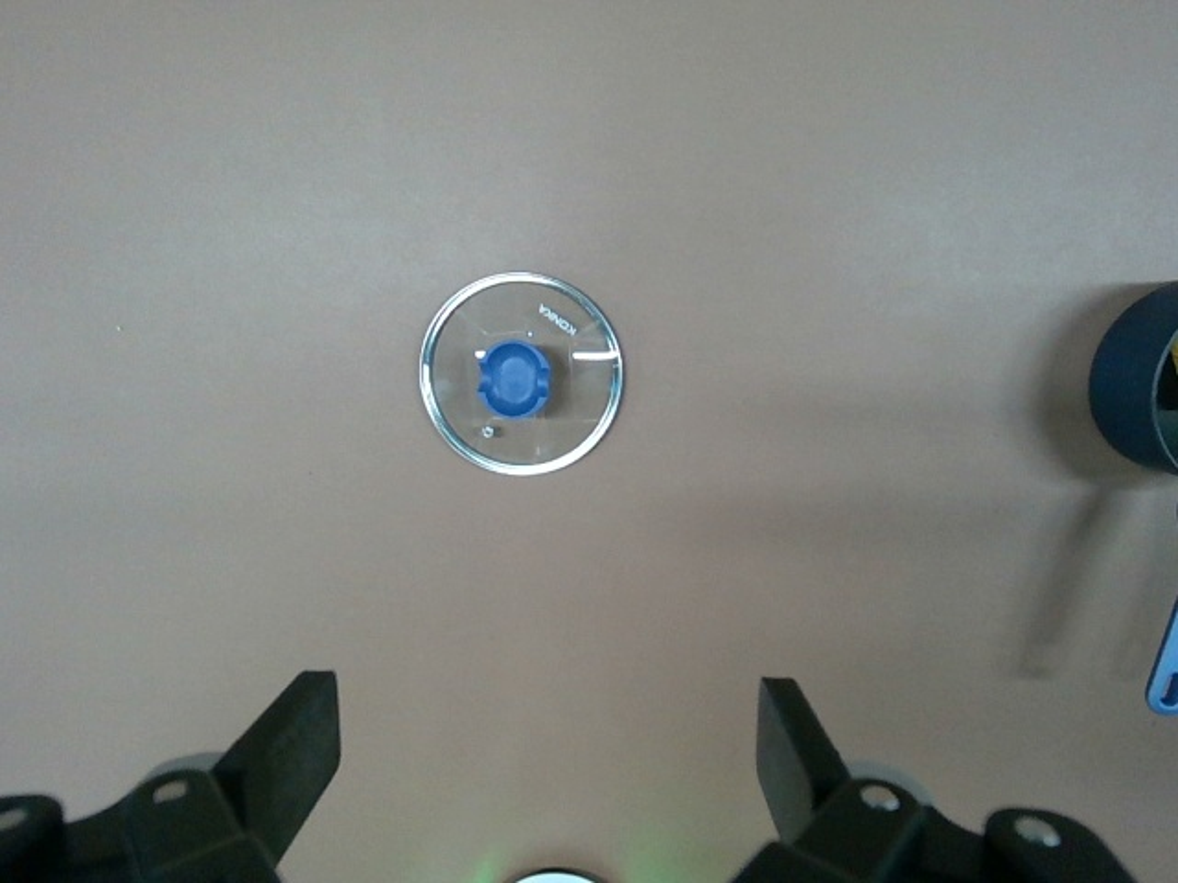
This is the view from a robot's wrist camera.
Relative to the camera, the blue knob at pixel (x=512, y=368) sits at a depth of 559 millimetres.
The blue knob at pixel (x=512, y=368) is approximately 54 millimetres in width.
